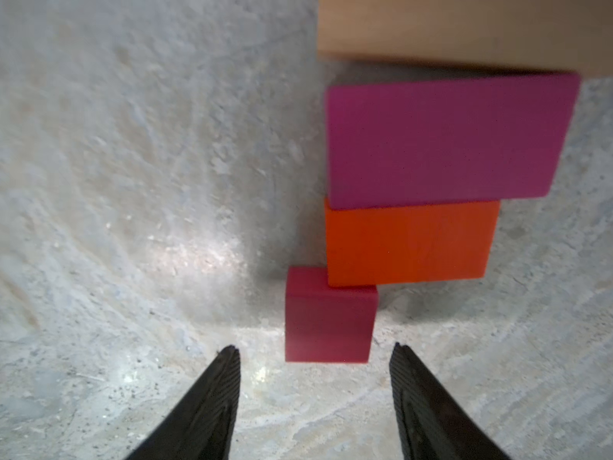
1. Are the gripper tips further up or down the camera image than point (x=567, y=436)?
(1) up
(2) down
1
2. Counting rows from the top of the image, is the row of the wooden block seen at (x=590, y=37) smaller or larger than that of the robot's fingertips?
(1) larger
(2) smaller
2
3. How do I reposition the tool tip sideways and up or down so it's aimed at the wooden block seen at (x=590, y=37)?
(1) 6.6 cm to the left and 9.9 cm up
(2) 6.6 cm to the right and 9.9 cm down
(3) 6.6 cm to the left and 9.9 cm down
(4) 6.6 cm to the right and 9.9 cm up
4
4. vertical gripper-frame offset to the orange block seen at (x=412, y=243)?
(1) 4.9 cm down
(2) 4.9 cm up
2
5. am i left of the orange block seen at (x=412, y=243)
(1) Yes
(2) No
1
